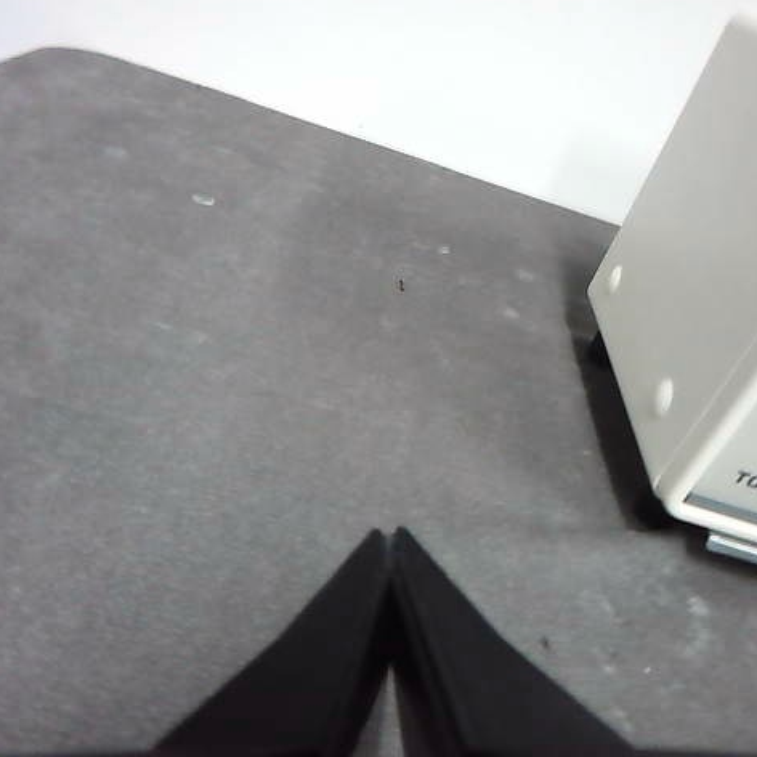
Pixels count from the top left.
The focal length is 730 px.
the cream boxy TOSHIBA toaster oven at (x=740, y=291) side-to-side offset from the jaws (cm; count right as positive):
14.3
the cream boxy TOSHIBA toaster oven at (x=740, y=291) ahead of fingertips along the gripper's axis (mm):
189
